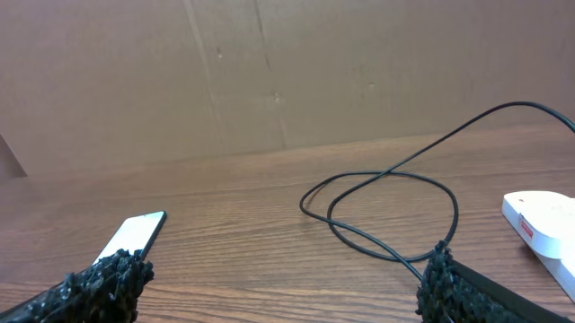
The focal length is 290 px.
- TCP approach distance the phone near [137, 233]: 12 inches
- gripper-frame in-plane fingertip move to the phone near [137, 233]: 9 inches to the left / 9 inches down
